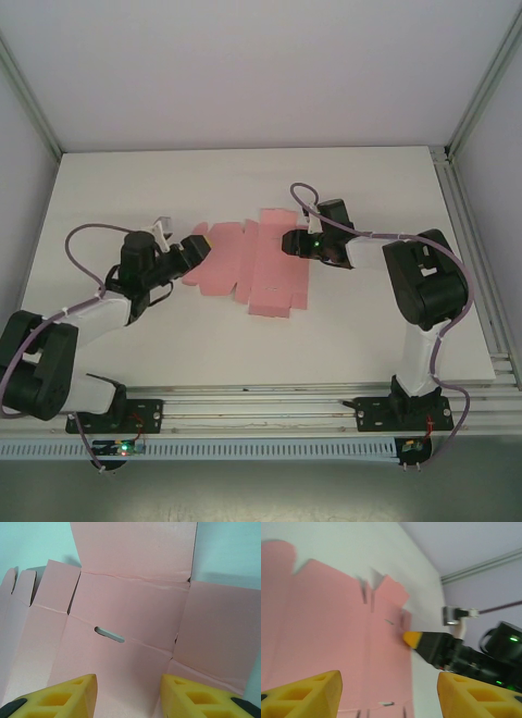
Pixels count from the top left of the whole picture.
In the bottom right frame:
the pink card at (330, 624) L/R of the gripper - Left.
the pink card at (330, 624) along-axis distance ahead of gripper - 11.5 cm.
